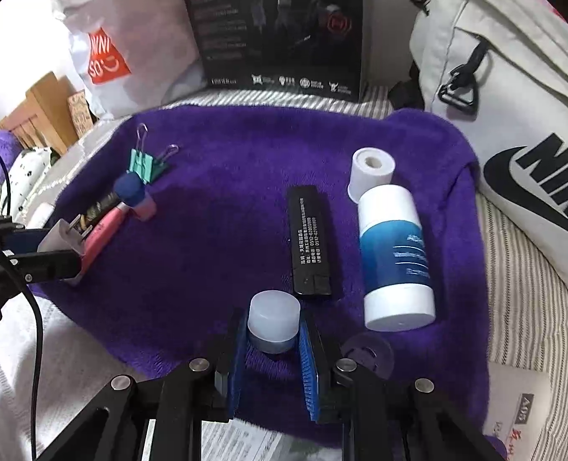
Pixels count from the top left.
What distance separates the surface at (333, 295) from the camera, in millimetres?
approx. 139 millimetres
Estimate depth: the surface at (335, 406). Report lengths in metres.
approx. 0.062 metres
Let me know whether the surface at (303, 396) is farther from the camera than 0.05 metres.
yep
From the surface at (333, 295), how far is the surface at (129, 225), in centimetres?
approx. 16.7 centimetres
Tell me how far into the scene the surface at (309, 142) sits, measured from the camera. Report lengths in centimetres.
approx. 20.4 centimetres
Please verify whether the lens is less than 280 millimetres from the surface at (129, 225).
yep
